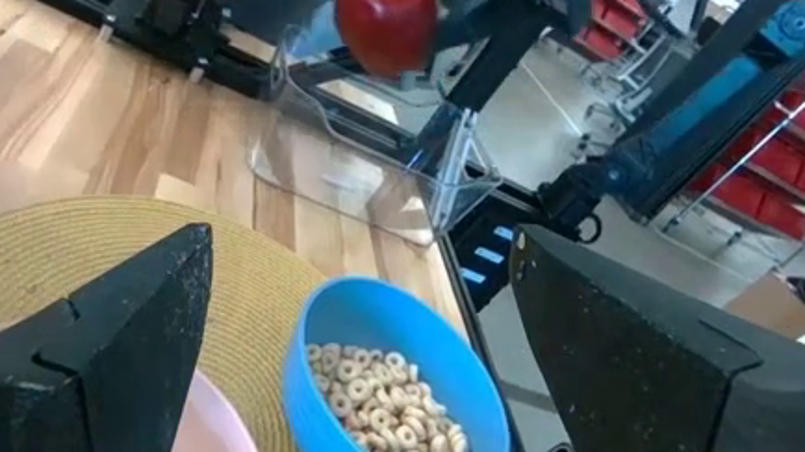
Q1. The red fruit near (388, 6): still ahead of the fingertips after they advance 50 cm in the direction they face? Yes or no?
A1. no

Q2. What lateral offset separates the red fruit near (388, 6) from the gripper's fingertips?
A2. 37 mm right to line up with the red fruit near (388, 6).

